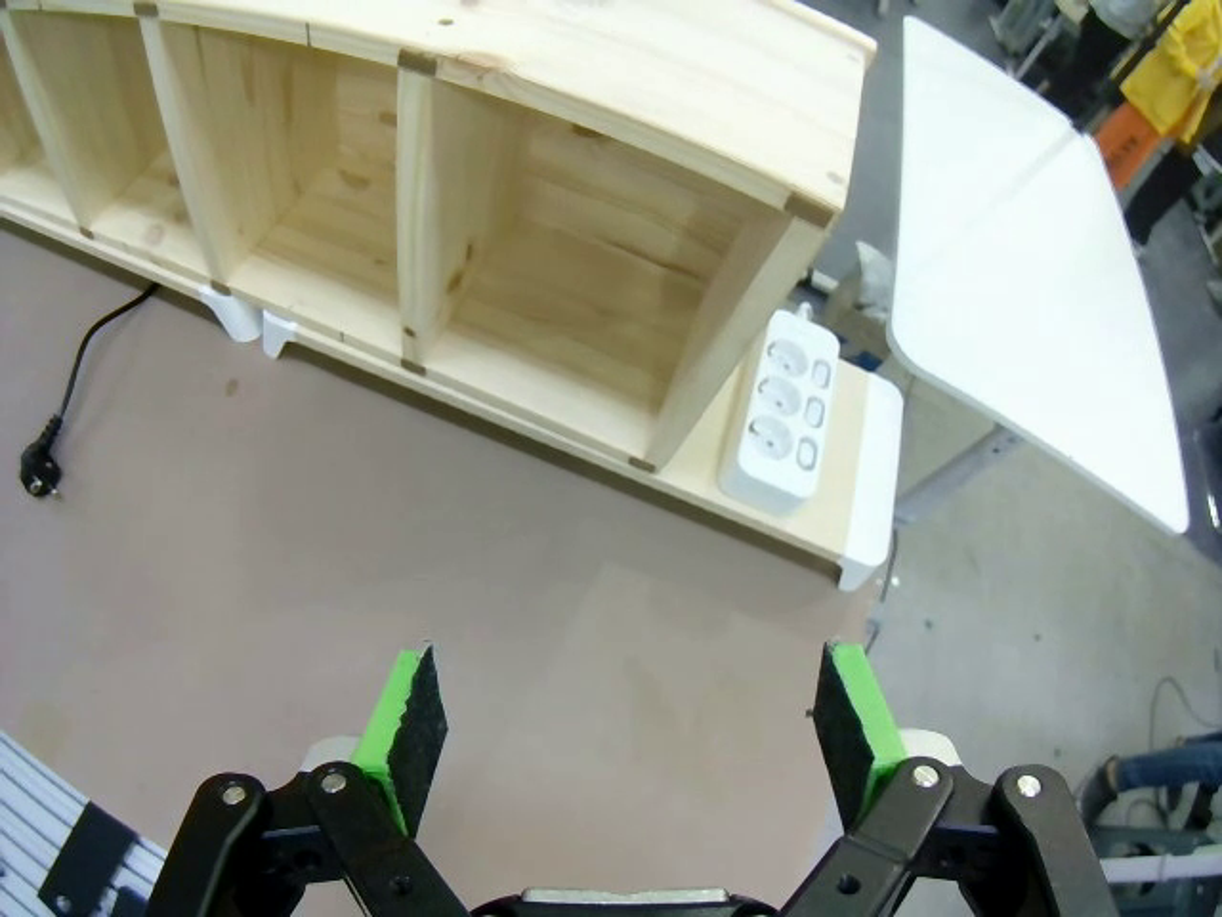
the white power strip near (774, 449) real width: 76 mm
